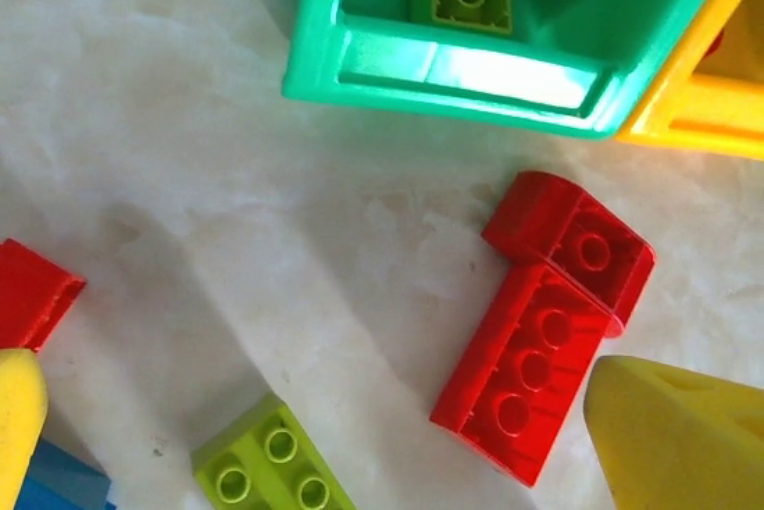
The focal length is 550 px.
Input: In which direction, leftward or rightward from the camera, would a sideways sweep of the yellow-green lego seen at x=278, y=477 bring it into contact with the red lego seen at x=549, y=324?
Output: Rightward.
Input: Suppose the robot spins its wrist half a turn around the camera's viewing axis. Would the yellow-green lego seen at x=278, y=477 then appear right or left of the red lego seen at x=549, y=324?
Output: Right.
